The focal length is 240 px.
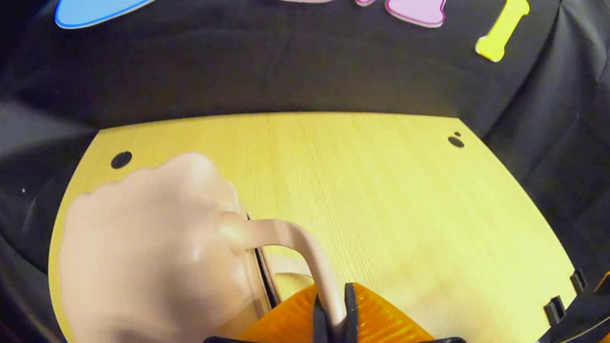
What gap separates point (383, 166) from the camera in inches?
19.71

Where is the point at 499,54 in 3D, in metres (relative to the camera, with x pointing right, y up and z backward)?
(0.538, 0.397, -0.441)

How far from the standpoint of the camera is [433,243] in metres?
0.366

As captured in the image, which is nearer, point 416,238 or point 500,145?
point 416,238

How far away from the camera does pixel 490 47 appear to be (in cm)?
42.2

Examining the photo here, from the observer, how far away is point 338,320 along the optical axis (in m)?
0.089

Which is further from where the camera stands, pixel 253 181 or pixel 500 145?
pixel 500 145

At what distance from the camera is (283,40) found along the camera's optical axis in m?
0.382

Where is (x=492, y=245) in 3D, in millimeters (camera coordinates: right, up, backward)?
(378, -174, -360)

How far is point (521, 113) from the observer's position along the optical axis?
648 mm

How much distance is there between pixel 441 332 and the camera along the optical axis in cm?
24.0

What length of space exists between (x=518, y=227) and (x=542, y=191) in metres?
0.599

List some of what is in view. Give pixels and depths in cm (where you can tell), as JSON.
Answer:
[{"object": "small pale pink suitcase", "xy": [151, 263]}, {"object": "wooden table", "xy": [384, 202], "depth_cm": 43.3}]

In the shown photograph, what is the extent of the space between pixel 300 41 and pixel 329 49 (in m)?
0.063

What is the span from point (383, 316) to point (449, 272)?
1.112 ft

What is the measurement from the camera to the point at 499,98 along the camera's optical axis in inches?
24.18

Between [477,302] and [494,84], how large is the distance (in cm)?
72.9

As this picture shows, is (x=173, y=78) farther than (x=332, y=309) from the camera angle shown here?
Yes
